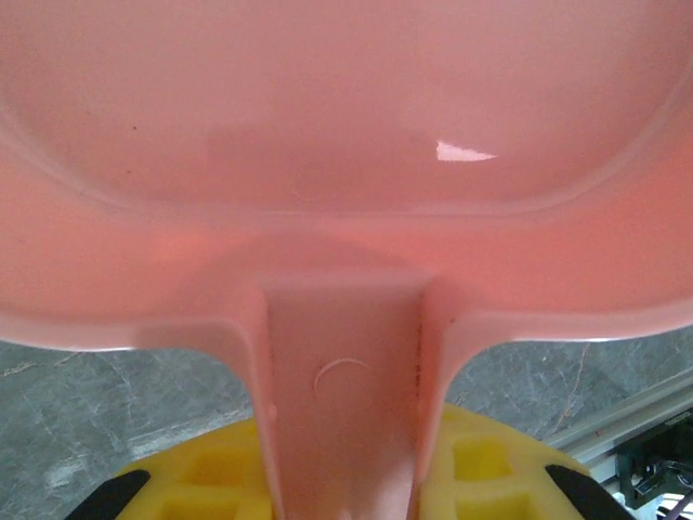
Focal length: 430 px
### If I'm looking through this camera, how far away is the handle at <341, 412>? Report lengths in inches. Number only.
2.6

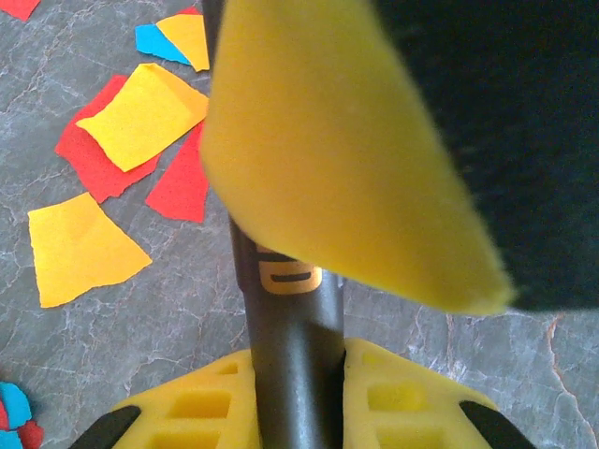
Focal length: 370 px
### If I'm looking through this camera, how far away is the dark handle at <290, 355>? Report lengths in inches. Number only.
2.6

